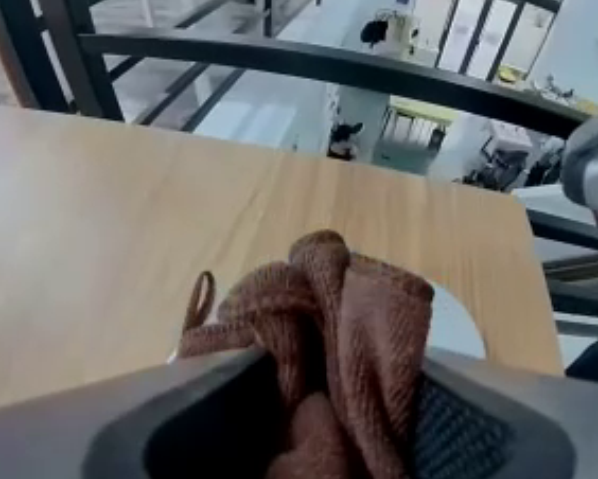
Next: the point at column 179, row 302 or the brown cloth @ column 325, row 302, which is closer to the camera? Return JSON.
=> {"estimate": "brown cloth @ column 325, row 302"}
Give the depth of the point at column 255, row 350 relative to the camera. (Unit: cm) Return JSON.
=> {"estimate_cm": 10.6}
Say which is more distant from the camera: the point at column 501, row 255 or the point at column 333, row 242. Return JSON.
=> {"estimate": "point at column 501, row 255"}
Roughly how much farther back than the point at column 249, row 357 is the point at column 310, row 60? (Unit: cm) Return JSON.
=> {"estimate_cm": 20.7}
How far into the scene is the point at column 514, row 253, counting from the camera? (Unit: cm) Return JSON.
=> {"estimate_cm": 21.4}
